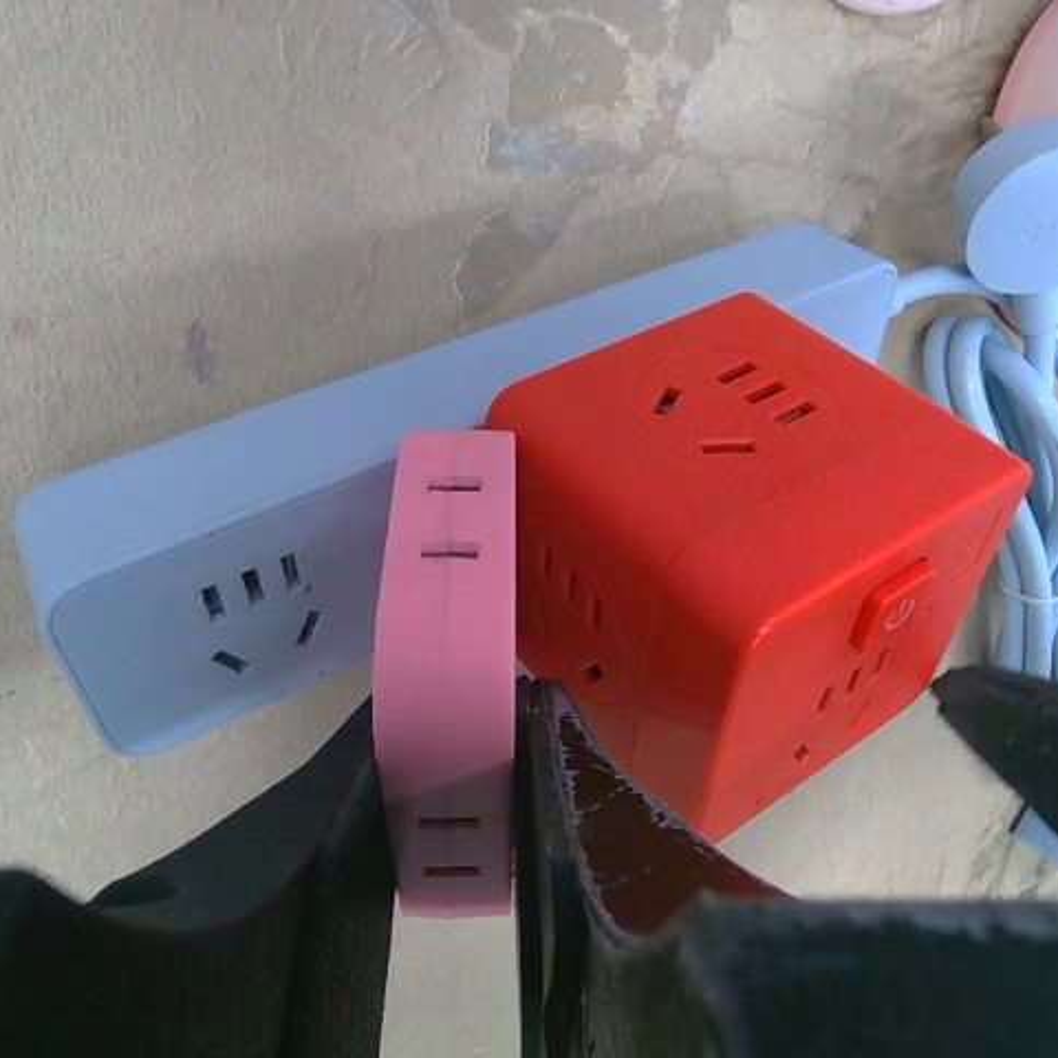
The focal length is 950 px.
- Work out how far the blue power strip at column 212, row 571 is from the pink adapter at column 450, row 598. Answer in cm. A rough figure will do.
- 4 centimetres
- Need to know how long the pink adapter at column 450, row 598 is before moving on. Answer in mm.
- 64 millimetres
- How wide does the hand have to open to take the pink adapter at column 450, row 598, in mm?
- 16 millimetres
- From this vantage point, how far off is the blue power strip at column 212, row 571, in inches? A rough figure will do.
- 5 inches
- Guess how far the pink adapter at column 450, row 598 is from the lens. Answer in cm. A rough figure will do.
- 11 centimetres
